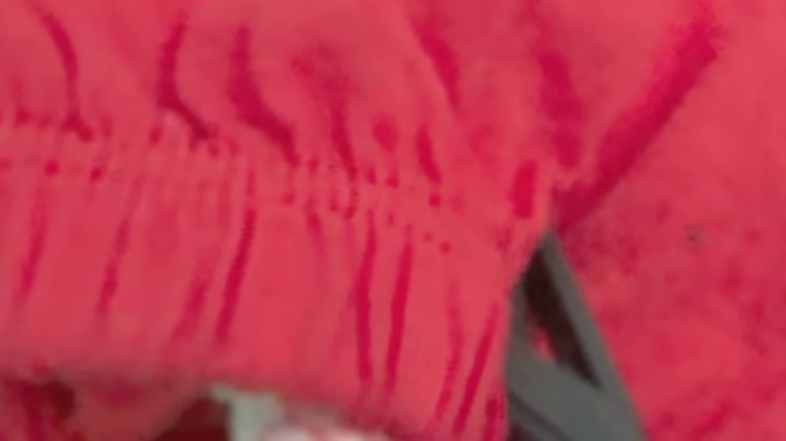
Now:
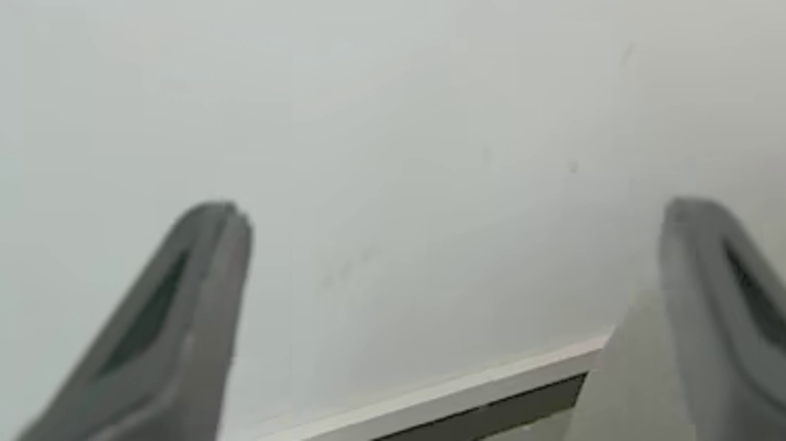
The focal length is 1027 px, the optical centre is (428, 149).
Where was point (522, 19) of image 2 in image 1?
out of view
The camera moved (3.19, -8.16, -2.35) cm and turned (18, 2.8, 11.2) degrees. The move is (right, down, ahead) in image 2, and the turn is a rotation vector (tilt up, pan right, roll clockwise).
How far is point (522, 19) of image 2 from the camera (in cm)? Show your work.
Same point in image 1: out of view, so can't triangulate
Depth ≈ 71.1 cm
